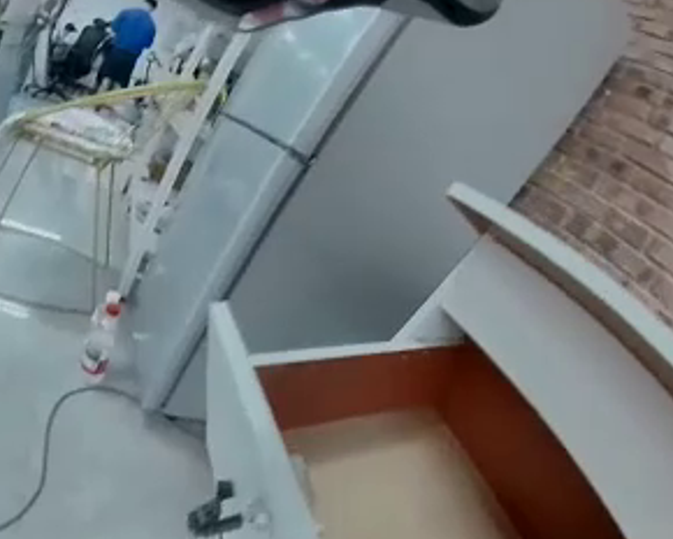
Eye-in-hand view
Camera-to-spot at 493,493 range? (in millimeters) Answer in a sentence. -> Looking through the camera, the spot at 493,493 is about 336 mm away.
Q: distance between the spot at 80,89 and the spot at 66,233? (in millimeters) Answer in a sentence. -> The straight-line distance between the spot at 80,89 and the spot at 66,233 is 3446 mm.
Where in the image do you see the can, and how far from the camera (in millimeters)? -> I don't see a can.
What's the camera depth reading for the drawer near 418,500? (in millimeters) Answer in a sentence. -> In camera coordinates, the drawer near 418,500 has a depth of 303 mm.
